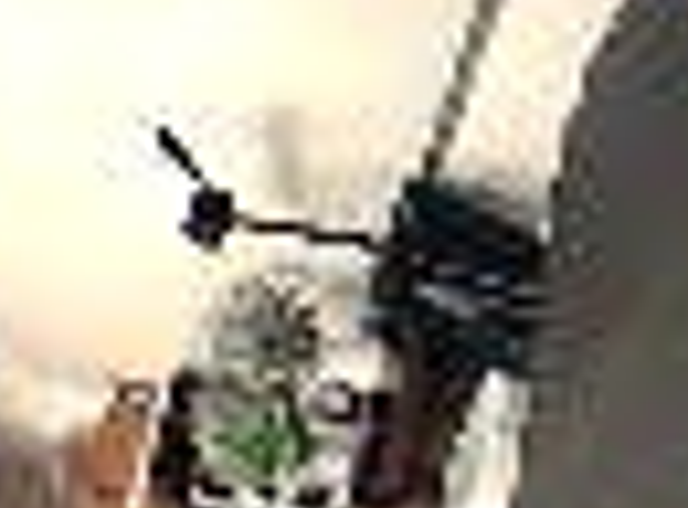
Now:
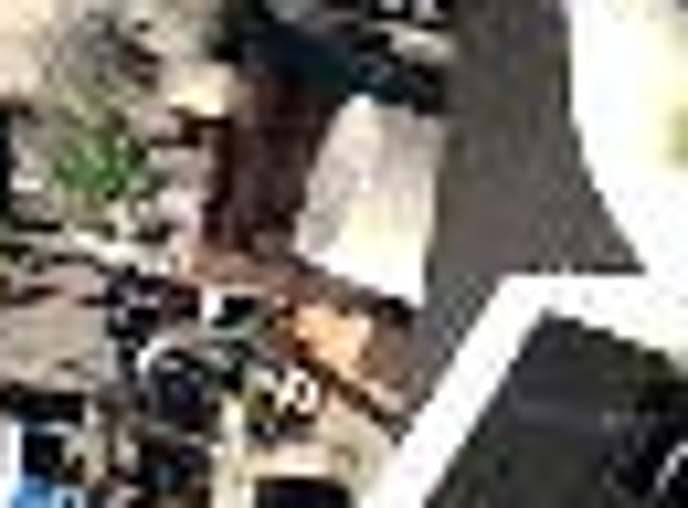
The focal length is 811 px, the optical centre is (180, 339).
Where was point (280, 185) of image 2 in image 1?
[425, 453]
